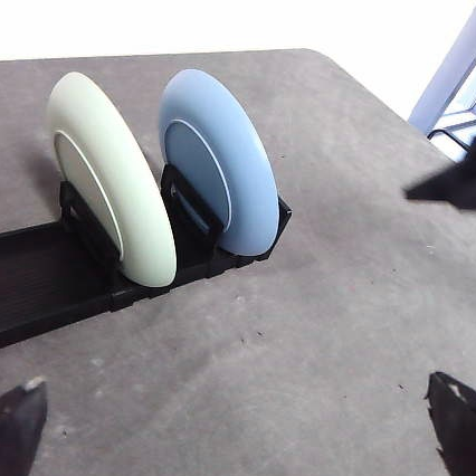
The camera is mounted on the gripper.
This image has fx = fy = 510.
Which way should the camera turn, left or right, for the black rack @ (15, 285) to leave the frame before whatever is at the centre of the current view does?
Right
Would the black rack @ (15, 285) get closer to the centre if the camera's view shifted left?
Yes
